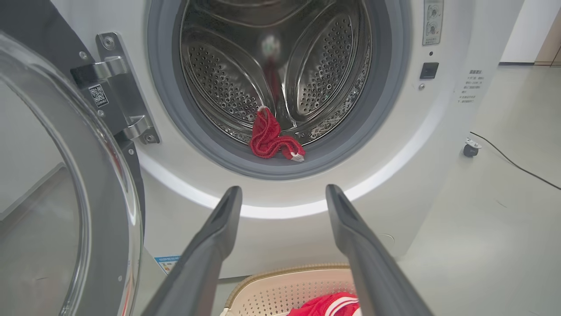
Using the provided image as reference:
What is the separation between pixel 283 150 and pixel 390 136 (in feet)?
0.542

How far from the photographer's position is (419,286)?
508mm

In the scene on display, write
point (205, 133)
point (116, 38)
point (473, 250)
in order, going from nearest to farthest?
point (116, 38)
point (205, 133)
point (473, 250)

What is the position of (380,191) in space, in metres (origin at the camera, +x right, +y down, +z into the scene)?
(0.170, 0.041, 0.368)

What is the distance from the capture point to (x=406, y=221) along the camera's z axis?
0.426 meters

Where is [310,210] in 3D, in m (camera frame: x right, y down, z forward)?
(0.054, 0.077, 0.383)

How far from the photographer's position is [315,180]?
36.2 cm

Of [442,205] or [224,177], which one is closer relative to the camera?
[224,177]

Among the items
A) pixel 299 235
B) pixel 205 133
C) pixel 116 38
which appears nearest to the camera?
pixel 116 38

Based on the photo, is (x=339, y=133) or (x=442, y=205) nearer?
(x=339, y=133)

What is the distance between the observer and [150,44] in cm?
22.9

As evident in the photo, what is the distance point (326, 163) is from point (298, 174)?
0.157 feet

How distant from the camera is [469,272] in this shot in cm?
55.4

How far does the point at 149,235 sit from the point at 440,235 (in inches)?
30.80

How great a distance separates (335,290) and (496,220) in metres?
0.719

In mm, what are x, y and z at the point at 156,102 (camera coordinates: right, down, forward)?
(-154, -81, 264)

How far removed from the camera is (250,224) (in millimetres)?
399

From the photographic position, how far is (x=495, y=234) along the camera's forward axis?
2.206ft

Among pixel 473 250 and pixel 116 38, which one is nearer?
pixel 116 38

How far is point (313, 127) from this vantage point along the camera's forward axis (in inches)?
15.13

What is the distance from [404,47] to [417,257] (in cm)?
54.9

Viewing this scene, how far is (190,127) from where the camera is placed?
296 millimetres
